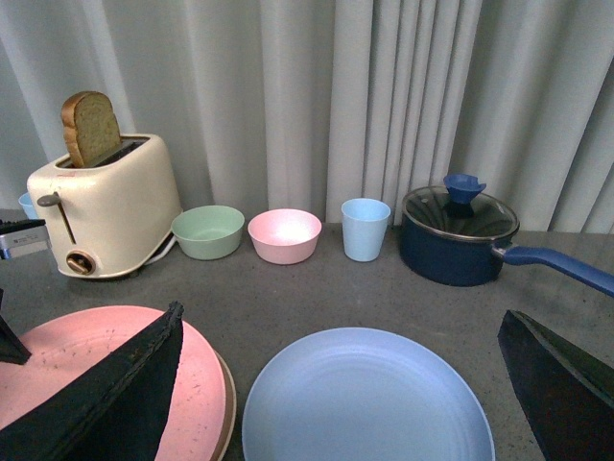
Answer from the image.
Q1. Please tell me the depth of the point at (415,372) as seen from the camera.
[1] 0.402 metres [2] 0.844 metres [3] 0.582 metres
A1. 1

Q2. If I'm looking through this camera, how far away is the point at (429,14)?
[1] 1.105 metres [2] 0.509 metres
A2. 2

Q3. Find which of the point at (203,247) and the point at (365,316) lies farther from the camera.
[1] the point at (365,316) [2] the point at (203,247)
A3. 2

